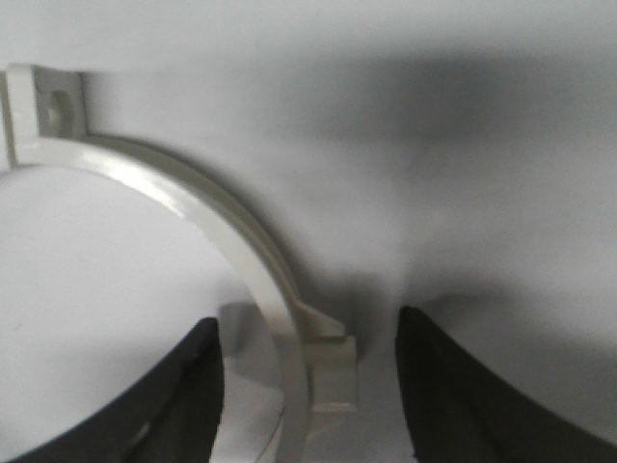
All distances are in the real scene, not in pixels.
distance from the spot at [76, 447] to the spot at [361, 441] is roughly 9 centimetres
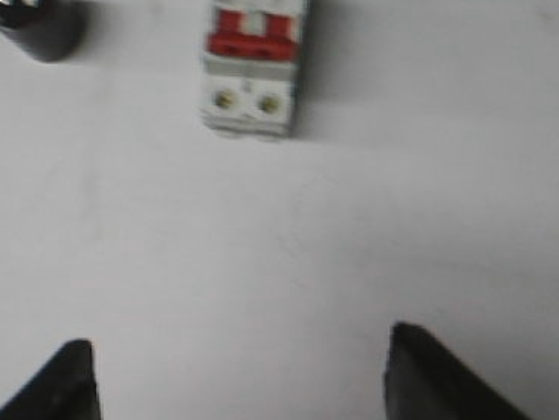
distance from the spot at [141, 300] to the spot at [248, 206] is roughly 6 centimetres
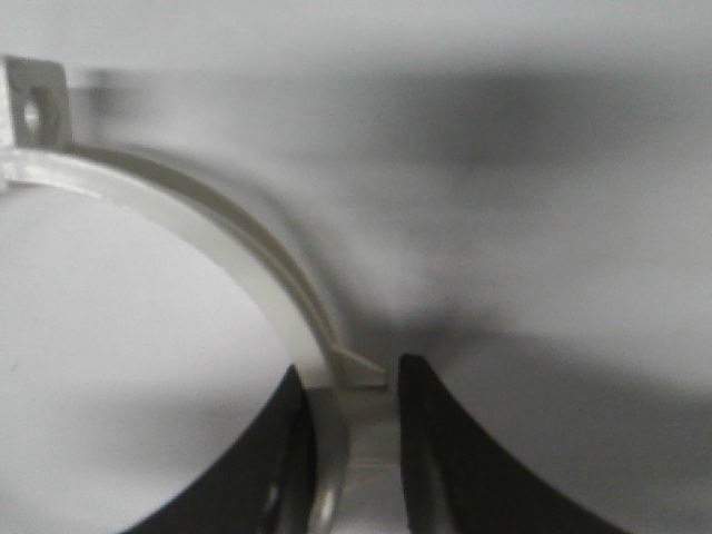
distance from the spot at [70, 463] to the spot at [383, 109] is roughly 12 centimetres
